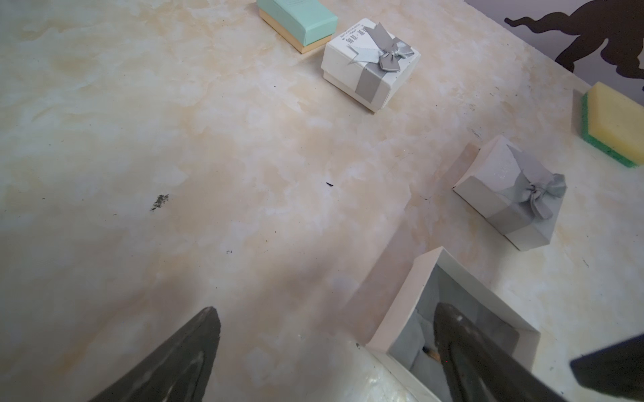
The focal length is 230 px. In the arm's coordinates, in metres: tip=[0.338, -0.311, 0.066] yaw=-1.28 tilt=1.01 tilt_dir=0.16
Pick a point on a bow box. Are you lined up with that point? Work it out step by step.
Bow box: pixel (367, 67)
Going straight down, the gripper lands at: (308, 323)
Error right in the picture ≈ 0.043 m
Error up in the picture ≈ 0.193 m
Picture right, in the arm's axes = (cos(yaw), sin(yaw)) = (cos(-1.28), sin(-1.28)) = (0.287, -0.958)
Picture up, in the arm's axes = (-sin(yaw), cos(yaw)) = (0.958, 0.287)
Move = error right × picture right + error up × picture up = 0.043 × (0.287, -0.958) + 0.193 × (0.958, 0.287) = (0.197, 0.014) m
New position = tip + move = (0.338, -0.311) + (0.197, 0.014) = (0.535, -0.297) m
Distance to move = √(0.197² + 0.014²) = 0.197 m
Lined up (within 0.02 m)? 0.197 ≥ 0.02, so no
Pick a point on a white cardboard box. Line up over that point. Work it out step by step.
White cardboard box: pixel (343, 73)
Going straight down, the gripper lands at: (308, 323)
Error right in the picture ≈ 0.025 m
Error up in the picture ≈ 0.202 m
Picture right, in the arm's axes = (cos(yaw), sin(yaw)) = (cos(-1.28), sin(-1.28)) = (0.287, -0.958)
Picture up, in the arm's axes = (-sin(yaw), cos(yaw)) = (0.958, 0.287)
Move = error right × picture right + error up × picture up = 0.025 × (0.287, -0.958) + 0.202 × (0.958, 0.287) = (0.201, 0.034) m
New position = tip + move = (0.338, -0.311) + (0.201, 0.034) = (0.539, -0.277) m
Distance to move = √(0.201² + 0.034²) = 0.204 m
Already lined up (within 0.02 m)? 0.204 ≥ 0.02, so no
